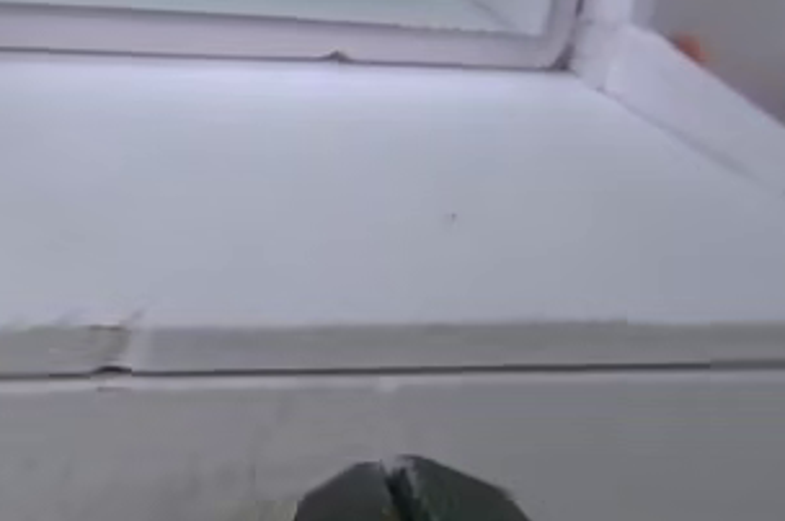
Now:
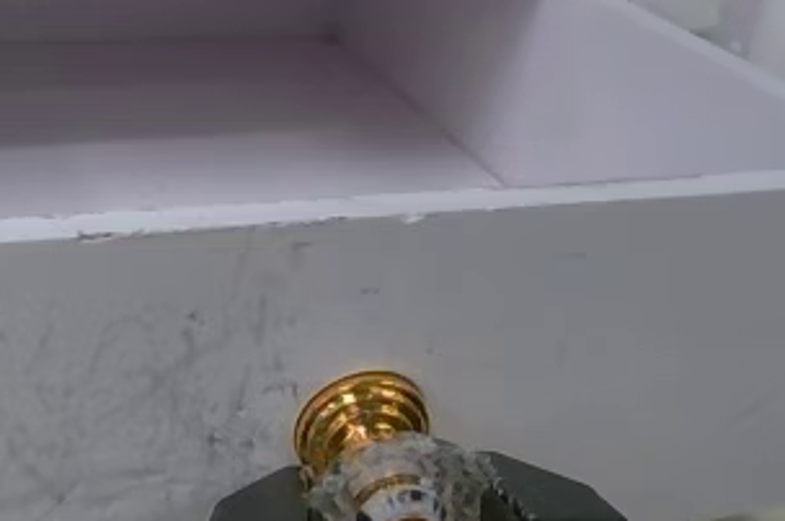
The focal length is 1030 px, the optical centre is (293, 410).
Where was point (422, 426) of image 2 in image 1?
moved
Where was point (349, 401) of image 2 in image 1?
moved
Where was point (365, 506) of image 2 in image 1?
moved
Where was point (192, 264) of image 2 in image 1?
moved
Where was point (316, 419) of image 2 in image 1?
moved
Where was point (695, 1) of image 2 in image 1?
out of view
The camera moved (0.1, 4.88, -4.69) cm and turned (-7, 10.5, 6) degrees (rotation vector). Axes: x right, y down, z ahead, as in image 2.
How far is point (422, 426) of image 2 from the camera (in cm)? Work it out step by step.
Same point in image 1: it moved, so can't triangulate
Depth ≈ 9.9 cm
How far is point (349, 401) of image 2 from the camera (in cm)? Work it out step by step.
Same point in image 1: it moved, so can't triangulate
Depth ≈ 9.7 cm
